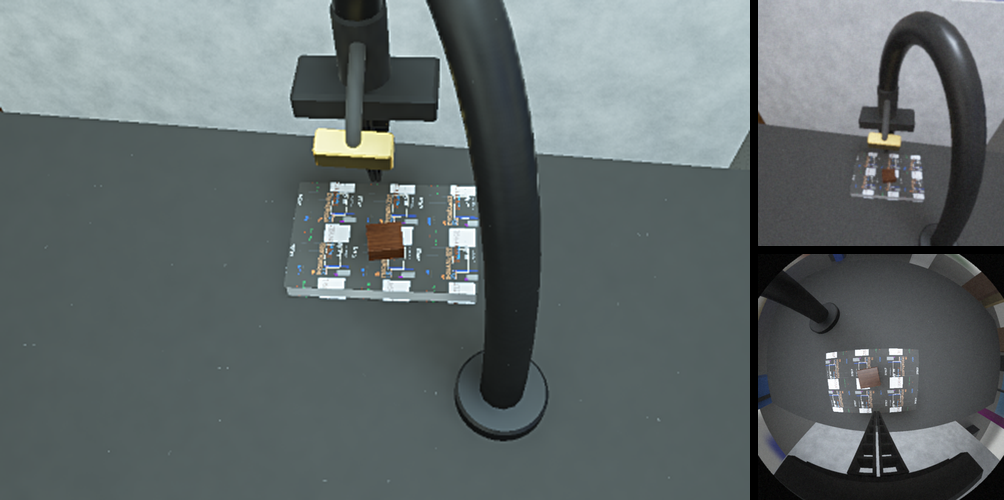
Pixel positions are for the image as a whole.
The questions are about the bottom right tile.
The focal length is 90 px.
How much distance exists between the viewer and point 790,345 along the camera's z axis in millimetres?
180

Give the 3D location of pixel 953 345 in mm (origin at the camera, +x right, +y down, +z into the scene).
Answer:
(221, -96, 199)

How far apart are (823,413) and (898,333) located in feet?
0.983

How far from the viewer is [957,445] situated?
37.5 centimetres

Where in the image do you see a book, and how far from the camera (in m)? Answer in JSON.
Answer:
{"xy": [877, 398], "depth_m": 0.191}

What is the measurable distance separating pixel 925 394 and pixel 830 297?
15.51 inches

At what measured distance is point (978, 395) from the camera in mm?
234

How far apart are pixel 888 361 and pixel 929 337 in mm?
132

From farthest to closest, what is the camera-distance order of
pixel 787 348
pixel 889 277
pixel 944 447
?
pixel 944 447, pixel 787 348, pixel 889 277

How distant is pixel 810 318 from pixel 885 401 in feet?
0.831

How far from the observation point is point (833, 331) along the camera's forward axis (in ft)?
0.607

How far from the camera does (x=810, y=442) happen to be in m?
0.389

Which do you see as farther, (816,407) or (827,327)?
(816,407)

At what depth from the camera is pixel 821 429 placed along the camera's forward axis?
1.876 feet

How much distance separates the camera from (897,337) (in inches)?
7.61

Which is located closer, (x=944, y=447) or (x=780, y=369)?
(x=780, y=369)

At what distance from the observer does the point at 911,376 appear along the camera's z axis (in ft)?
0.610

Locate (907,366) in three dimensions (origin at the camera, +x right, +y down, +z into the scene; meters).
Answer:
(0.055, -0.022, 0.182)

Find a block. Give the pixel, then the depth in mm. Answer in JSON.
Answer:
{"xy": [868, 377], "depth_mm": 164}
